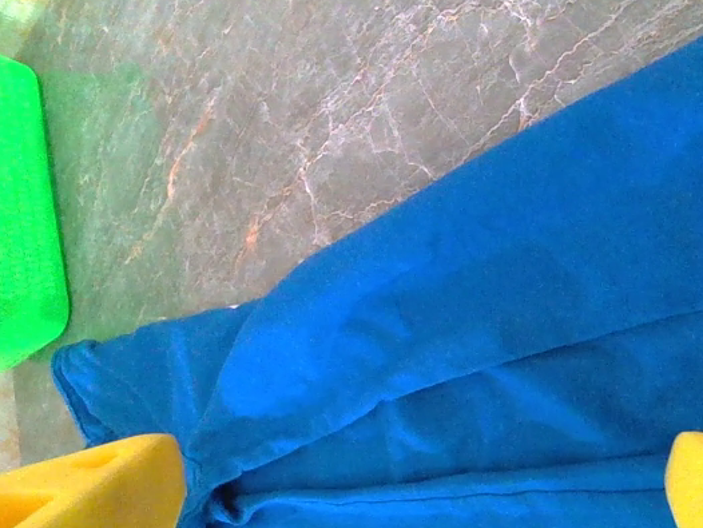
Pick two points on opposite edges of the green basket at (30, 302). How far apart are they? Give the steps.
Actual span ≈ 30.5 cm
Edges: (28, 68), (28, 354)
Span in pixels = 354 − 68 = 286 px
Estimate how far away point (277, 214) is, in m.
0.315
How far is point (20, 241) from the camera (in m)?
0.495
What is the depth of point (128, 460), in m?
0.079
